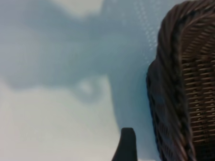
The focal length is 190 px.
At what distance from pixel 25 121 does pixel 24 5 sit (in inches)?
4.95

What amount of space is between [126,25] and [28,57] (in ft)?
0.396

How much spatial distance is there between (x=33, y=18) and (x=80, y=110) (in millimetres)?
115

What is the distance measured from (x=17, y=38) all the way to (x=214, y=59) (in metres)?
0.236

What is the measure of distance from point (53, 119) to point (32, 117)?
0.070ft

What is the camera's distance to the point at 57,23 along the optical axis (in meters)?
0.212

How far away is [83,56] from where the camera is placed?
0.218 meters

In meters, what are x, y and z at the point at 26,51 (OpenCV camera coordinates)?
(-0.088, -0.031, 0.204)

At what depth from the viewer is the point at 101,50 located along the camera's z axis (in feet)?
0.735

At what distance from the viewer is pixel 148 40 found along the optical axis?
23.5 cm

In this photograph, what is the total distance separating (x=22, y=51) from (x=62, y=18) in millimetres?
58

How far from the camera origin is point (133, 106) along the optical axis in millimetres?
227

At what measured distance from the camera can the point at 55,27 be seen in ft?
0.693

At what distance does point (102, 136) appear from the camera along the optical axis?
218 mm

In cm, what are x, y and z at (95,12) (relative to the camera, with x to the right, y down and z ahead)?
(-1.4, -8.2, 22.2)

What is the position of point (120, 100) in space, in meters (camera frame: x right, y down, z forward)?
(0.016, 0.024, 0.224)

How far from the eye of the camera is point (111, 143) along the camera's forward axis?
0.724 ft

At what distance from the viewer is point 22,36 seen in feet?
0.667
